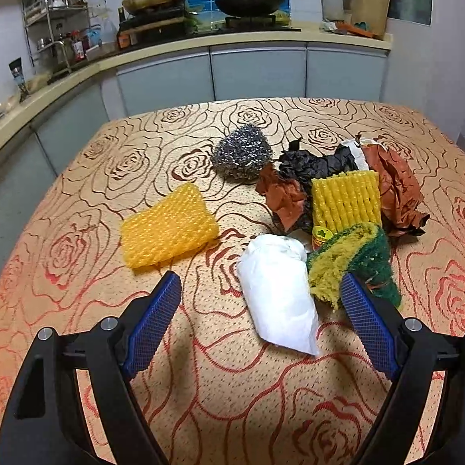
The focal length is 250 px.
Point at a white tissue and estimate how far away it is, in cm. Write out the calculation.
Position in the image: (271, 267)
Edges: (246, 303), (309, 291)
Apparent size = √((309 - 246)² + (303 - 291)²) = 64 px
True size ≈ 3.5 cm
Distance = focal length · true size / apparent size = 250 · 3.5 / 64 = 13.7 cm
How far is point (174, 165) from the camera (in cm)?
27.4
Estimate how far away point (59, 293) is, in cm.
15.2
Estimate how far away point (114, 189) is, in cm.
24.8
